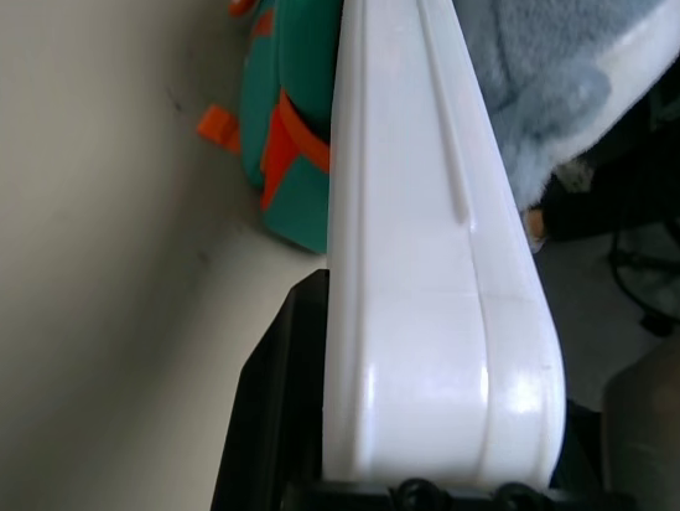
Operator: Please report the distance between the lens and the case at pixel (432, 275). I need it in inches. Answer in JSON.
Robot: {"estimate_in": 3.1}
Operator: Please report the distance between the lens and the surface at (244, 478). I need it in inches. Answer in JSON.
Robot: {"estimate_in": 2.9}
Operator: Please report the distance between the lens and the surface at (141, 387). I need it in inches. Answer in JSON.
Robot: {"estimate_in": 9.9}
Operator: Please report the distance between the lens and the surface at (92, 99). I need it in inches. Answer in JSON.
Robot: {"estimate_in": 11.9}
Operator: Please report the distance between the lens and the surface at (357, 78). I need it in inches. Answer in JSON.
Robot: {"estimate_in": 4.3}
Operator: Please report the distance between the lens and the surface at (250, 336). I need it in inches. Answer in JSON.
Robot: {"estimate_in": 10.9}
